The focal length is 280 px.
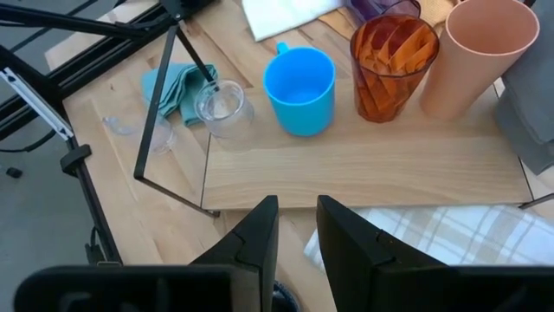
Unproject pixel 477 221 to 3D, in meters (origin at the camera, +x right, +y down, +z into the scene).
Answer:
(0.242, 0.076, 0.335)

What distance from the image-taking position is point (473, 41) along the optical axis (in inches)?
12.09

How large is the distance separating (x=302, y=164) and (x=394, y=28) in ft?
0.65

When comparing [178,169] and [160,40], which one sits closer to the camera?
[178,169]

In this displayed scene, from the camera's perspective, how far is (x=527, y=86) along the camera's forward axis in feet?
0.89

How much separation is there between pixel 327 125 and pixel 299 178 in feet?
0.28

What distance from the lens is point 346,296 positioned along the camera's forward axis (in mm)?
80

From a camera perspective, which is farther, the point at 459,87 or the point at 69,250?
the point at 69,250

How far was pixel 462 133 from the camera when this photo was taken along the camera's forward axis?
1.192ft

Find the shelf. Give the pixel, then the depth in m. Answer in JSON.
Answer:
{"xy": [363, 169], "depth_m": 0.370}

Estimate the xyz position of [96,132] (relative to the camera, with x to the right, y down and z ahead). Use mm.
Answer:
(-349, -50, 545)

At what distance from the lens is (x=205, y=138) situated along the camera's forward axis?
48.8 centimetres

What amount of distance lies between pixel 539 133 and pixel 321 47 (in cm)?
35.4

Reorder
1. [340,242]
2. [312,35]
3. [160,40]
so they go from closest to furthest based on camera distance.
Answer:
[340,242] < [312,35] < [160,40]

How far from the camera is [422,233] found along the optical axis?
0.34m

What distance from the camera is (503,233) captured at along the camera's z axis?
12.82 inches

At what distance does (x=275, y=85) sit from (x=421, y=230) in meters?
0.26

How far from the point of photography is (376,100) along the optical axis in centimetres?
33.6
